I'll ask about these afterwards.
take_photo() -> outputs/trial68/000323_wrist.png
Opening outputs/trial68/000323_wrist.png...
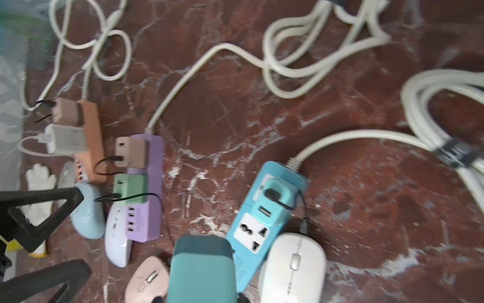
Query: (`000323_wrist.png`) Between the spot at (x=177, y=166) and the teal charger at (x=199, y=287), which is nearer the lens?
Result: The teal charger at (x=199, y=287), I think.
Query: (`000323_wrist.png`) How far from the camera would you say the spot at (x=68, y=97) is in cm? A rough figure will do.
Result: Roughly 49 centimeters from the viewpoint.
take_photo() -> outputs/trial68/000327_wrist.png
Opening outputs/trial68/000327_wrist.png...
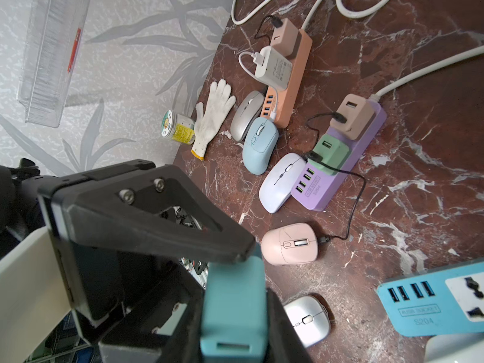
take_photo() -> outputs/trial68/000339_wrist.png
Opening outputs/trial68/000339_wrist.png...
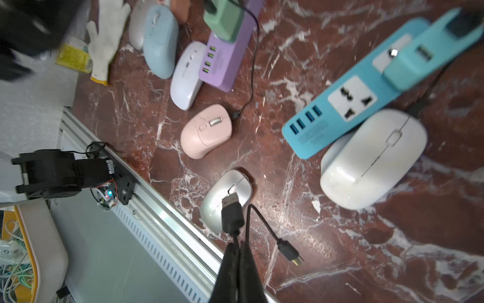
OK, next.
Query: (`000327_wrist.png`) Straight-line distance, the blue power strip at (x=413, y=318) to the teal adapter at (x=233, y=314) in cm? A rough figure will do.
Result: About 25 centimeters, straight-line.
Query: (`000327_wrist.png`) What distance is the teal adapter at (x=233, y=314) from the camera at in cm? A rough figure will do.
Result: Roughly 8 centimeters from the viewpoint.
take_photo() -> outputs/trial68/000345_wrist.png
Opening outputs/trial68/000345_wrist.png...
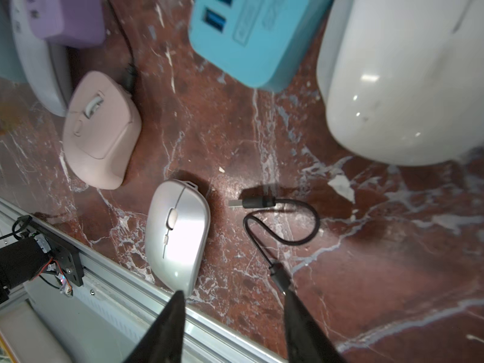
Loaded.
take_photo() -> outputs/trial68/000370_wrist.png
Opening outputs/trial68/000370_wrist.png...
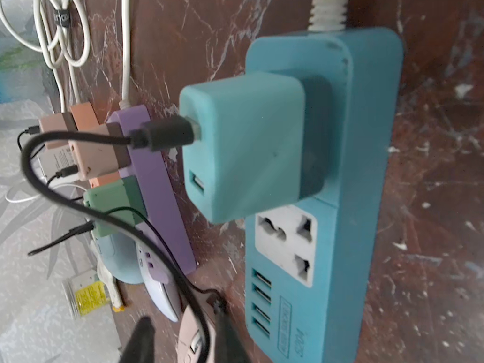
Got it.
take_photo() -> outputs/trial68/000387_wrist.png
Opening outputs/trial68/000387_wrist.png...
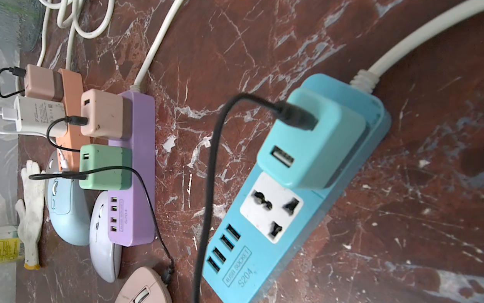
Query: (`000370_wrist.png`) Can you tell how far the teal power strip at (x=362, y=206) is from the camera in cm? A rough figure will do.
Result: 14 centimeters.
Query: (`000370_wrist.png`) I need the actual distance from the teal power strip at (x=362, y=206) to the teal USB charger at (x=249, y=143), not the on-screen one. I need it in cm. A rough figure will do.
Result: I get 6 centimeters.
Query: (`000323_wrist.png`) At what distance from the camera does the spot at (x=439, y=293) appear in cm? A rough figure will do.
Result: 25 centimeters from the camera.
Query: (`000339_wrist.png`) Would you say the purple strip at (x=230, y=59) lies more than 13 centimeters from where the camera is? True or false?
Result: True.
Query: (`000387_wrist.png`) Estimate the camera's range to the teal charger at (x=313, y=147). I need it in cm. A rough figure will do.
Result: Close to 12 centimeters.
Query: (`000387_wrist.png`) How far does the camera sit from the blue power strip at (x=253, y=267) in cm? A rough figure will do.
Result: It's about 18 centimeters away.
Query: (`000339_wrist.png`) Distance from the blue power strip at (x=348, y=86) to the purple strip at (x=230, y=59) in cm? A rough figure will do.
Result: Best guess: 16 centimeters.
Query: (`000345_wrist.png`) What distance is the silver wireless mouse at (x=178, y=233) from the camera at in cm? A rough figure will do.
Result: 16 centimeters or so.
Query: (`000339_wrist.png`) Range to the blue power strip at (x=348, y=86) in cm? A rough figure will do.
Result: About 18 centimeters.
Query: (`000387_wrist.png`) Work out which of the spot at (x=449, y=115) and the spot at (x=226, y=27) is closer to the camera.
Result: The nearer one is the spot at (x=449, y=115).
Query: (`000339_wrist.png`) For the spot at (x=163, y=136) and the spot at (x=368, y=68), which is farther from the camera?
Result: The spot at (x=163, y=136) is the more distant one.
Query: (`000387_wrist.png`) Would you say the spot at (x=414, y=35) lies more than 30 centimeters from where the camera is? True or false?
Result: False.
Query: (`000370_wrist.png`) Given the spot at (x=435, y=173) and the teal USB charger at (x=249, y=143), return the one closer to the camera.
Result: The teal USB charger at (x=249, y=143) is closer to the camera.
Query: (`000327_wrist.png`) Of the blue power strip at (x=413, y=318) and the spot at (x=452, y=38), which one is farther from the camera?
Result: The farther one is the spot at (x=452, y=38).
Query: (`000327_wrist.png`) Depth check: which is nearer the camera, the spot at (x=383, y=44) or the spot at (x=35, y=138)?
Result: It looks like the spot at (x=383, y=44) is nearer.
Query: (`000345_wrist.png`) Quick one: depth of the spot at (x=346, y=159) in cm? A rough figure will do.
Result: Maybe 11 centimeters.
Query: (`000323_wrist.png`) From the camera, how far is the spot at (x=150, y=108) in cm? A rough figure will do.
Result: About 39 centimeters from the camera.
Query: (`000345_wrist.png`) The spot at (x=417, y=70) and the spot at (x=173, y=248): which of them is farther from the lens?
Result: The spot at (x=173, y=248) is the more distant one.
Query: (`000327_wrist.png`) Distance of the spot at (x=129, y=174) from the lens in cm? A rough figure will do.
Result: Somewhere near 11 centimeters.
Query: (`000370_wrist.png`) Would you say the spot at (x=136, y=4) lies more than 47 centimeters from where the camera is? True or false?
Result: False.
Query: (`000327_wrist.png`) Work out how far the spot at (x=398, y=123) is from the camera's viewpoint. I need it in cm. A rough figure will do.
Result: I'd say 28 centimeters.
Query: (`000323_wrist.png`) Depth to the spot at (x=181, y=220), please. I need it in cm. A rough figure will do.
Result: 35 centimeters from the camera.
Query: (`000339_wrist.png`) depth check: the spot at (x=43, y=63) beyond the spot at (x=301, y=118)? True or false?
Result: True.
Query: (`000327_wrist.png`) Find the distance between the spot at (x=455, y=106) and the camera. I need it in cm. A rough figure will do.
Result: Estimated at 24 centimeters.
